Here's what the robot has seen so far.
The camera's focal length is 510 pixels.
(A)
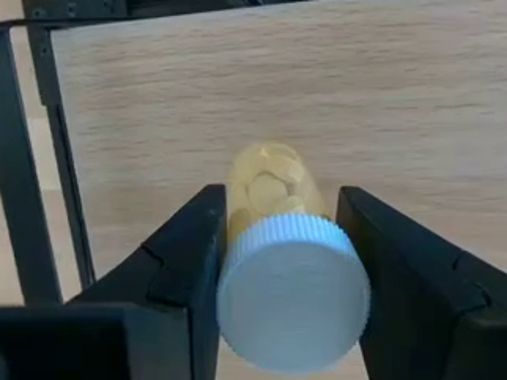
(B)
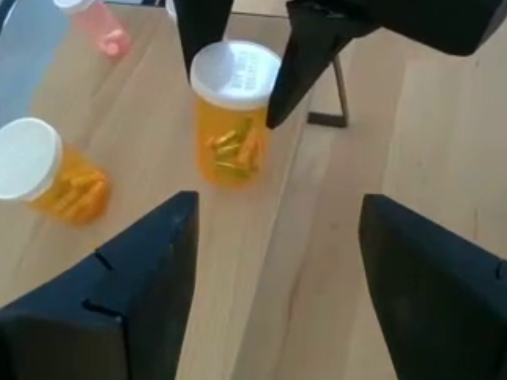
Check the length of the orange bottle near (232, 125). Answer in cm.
~8.5 centimeters

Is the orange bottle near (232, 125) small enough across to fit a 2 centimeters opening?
no

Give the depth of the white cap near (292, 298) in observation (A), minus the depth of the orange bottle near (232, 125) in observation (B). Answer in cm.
-18.3 centimeters

